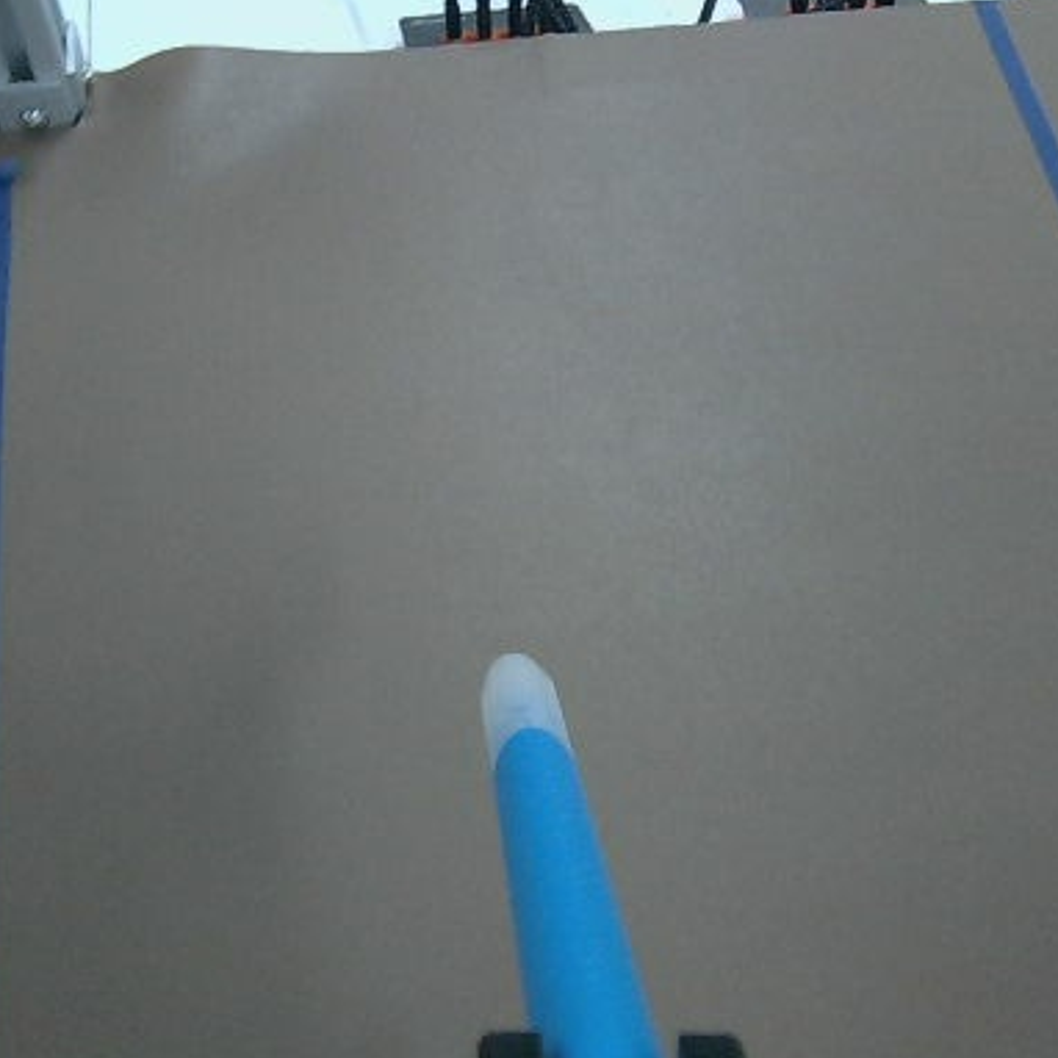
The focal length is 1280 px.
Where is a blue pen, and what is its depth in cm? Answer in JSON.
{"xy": [583, 984], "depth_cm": 16.7}
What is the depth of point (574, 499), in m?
0.418
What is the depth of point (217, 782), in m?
0.367
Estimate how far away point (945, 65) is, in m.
0.525
